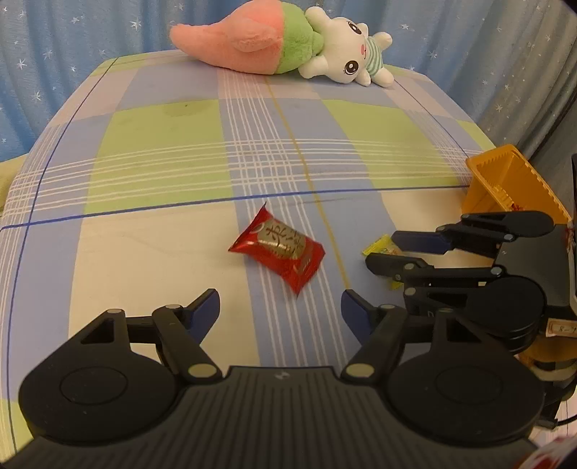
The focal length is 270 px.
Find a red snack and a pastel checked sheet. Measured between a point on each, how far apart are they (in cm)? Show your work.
Red snack: pixel (289, 253), depth ≈ 18.2 cm
Pastel checked sheet: pixel (131, 197), depth ≈ 22.1 cm
Offset across the image ≈ 15.1 cm
Depth offset = 22.1 - 18.2 = 3.9 cm
Straight-line distance = √(offset across the image² + depth offset²) = √(15.1² + 3.9²) = 15.6 cm
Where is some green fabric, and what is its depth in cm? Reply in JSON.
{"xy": [301, 43], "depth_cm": 32.0}
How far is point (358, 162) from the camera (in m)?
0.289
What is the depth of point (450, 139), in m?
0.369
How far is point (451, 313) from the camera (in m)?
0.084
